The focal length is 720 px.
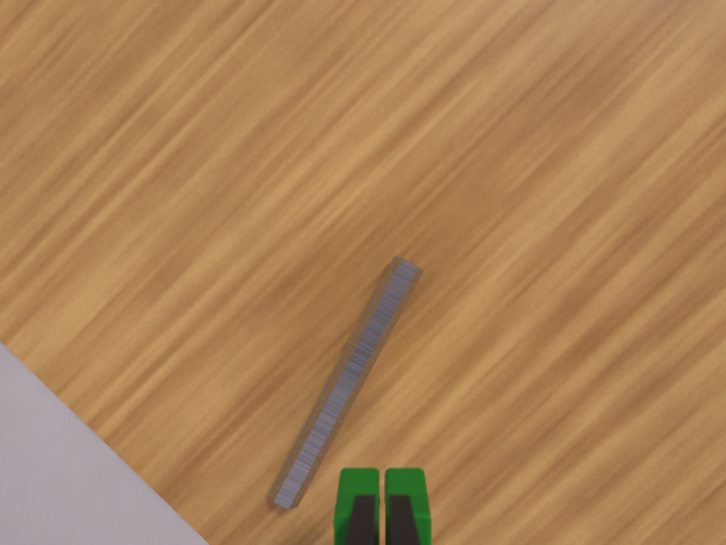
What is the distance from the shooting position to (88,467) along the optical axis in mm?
199

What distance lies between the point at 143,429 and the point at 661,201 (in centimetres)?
15.0

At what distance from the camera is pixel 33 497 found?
0.201 m

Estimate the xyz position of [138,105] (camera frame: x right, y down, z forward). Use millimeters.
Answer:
(-59, -44, 190)

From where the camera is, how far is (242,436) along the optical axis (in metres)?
0.196

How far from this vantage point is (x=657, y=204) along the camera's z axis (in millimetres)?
186

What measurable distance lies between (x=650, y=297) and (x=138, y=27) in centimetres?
15.1

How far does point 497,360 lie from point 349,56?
89 millimetres

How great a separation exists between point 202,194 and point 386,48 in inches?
2.41

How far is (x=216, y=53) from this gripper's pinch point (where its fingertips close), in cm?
11.7

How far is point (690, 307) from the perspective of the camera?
0.617 ft

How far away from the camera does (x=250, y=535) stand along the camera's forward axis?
19.8cm

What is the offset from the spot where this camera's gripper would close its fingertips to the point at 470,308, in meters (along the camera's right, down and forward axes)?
(0.024, -0.033, 0.046)

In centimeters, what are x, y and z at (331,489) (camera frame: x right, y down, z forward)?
(-0.9, 5.9, 19.6)

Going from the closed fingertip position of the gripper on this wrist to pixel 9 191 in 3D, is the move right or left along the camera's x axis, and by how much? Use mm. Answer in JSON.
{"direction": "left", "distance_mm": 98}

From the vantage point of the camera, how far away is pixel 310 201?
0.190m

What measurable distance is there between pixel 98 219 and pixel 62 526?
0.086 m

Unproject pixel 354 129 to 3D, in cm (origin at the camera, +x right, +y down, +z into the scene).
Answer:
(-0.2, -3.7, 18.8)

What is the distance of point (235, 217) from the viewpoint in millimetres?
191

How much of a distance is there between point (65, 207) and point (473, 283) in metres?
0.111

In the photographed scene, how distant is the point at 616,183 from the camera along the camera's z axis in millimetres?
186
